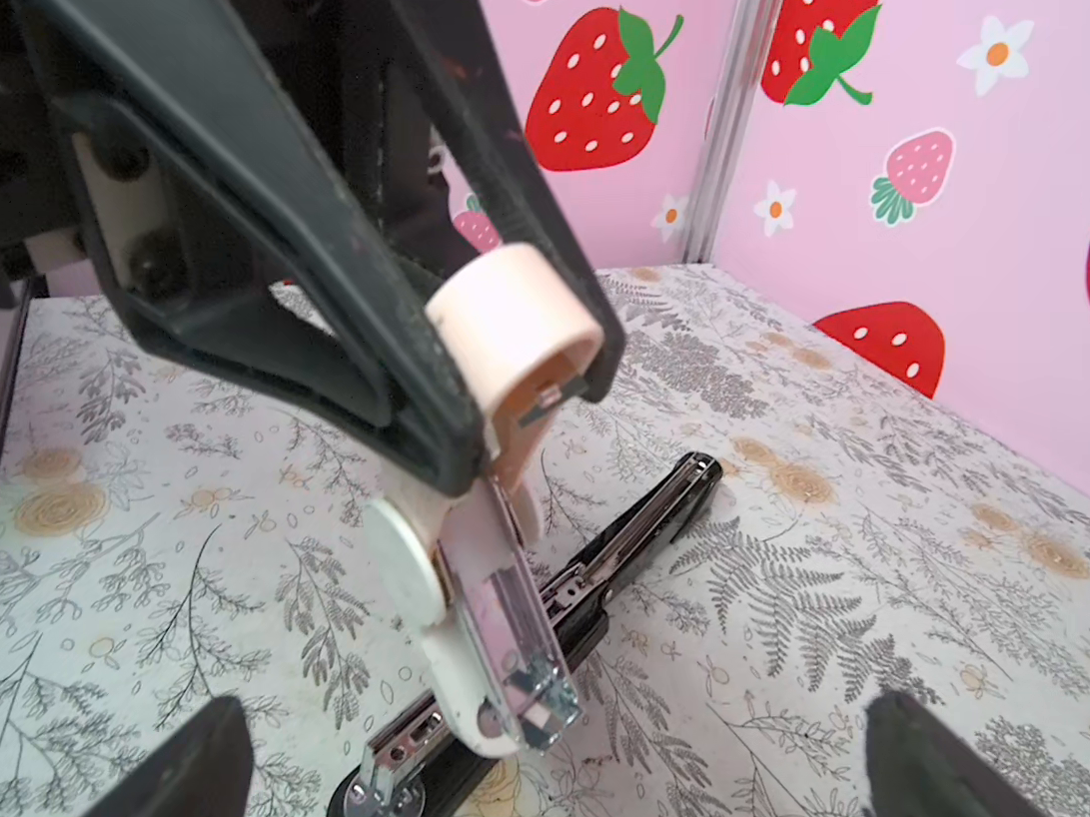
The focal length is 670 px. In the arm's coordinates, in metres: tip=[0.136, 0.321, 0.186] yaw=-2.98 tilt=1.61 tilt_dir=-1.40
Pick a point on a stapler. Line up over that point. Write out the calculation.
Stapler: at (489, 589)
Where the gripper would land: below the picture
Offset right in the picture ≈ -0.011 m
Offset up in the picture ≈ 0.020 m
Picture right, in the arm's axes = (cos(yaw), sin(yaw)) = (cos(-2.98), sin(-2.98)) = (-0.987, -0.161)
Picture up, in the arm's axes = (-sin(yaw), cos(yaw)) = (0.161, -0.987)
Move = offset right × picture right + offset up × picture up = -0.011 × (-0.987, -0.161) + 0.020 × (0.161, -0.987) = (0.014, -0.018) m
New position = tip + move = (0.136, 0.321) + (0.014, -0.018) = (0.150, 0.303) m
Length of the move = √(0.014² + (-0.018)²) = 0.023 m
Lined up before moving (within 0.02 m)? 0.023 ≥ 0.02, so no
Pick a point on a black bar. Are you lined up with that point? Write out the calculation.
Black bar: at (648, 516)
Where the gripper would land: below the picture
Offset right in the picture ≈ 0.081 m
Offset up in the picture ≈ 0.245 m
Picture right, in the arm's axes = (cos(yaw), sin(yaw)) = (cos(-2.98), sin(-2.98)) = (-0.987, -0.161)
Picture up, in the arm's axes = (-sin(yaw), cos(yaw)) = (0.161, -0.987)
Move = offset right × picture right + offset up × picture up = 0.081 × (-0.987, -0.161) + 0.245 × (0.161, -0.987) = (-0.041, -0.255) m
New position = tip + move = (0.136, 0.321) + (-0.041, -0.255) = (0.095, 0.066) m
Length of the move = √((-0.041)² + (-0.255)²) = 0.258 m
Lined up (within 0.02 m)? 0.258 ≥ 0.02, so no
